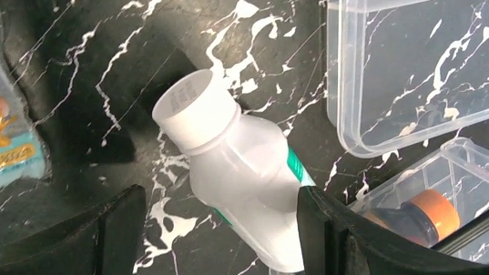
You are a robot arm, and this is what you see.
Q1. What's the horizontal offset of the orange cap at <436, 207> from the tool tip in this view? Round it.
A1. In the left-right direction, the orange cap at <436, 207> is displaced from the claw by 5 in right.

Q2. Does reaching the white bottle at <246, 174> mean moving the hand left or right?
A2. The white bottle at <246, 174> is positioned to the gripper's right.

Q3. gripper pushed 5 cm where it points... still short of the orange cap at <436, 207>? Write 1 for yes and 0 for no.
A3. 0

